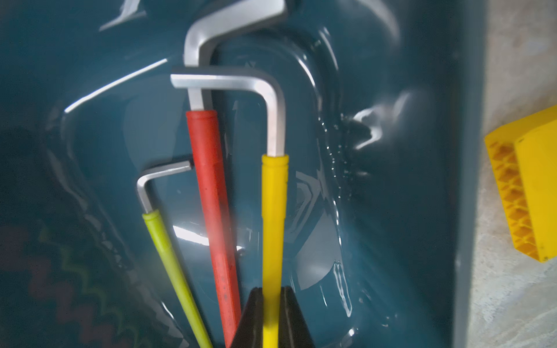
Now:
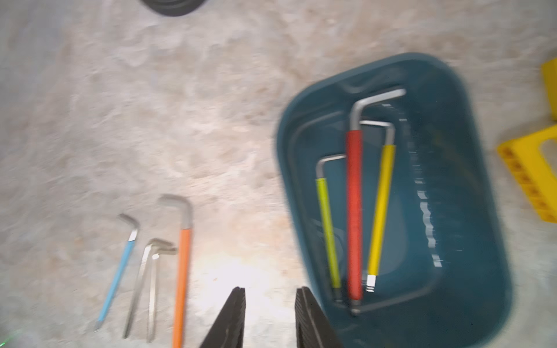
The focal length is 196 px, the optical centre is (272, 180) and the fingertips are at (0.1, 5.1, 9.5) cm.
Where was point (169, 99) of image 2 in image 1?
out of view
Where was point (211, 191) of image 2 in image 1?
out of view
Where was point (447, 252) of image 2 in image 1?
[371, 303]
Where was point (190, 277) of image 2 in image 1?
out of view
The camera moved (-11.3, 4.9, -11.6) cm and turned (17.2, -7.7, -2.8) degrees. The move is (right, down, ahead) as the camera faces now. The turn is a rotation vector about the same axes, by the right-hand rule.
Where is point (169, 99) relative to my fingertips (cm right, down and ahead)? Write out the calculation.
Match in image 1: out of view, so can't triangulate
Depth ≈ 23.9 cm
Right of the camera ≈ -12.6 cm
Down from the camera ≈ -9.3 cm
Offset = (right, down, depth) - fingertips = (-12.6, -9.3, 23.9) - (0.1, 5.1, 9.5) = (-12.7, -14.4, 14.4) cm
Would closing now pinch that exact spot? no
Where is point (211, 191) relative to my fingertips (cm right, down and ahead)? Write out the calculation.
Match in image 1: out of view, so can't triangulate
Depth ≈ 23.9 cm
Right of the camera = (x - centre x) · depth / focal length = (211 - 272) · 23.9 / 196 = -7.4 cm
Down from the camera = (y - centre y) · depth / focal length = (191 - 180) · 23.9 / 196 = 1.3 cm
Offset = (right, down, depth) - fingertips = (-7.4, 1.3, 23.9) - (0.1, 5.1, 9.5) = (-7.5, -3.8, 14.4) cm
Would closing now pinch that exact spot? no
